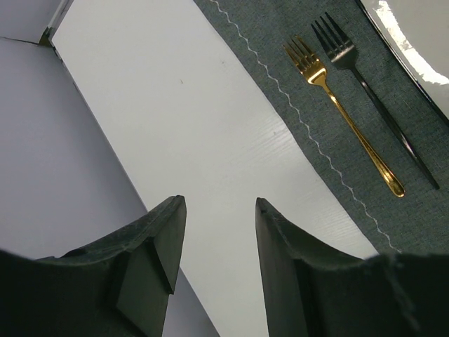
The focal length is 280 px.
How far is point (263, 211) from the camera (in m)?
0.116
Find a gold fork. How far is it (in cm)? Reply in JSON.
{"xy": [309, 64], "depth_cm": 31.1}
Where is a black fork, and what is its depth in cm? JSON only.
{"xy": [339, 47], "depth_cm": 29.2}
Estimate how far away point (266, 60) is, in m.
0.334
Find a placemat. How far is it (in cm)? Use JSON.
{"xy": [409, 224], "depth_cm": 30.1}
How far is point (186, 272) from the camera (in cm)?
48.3
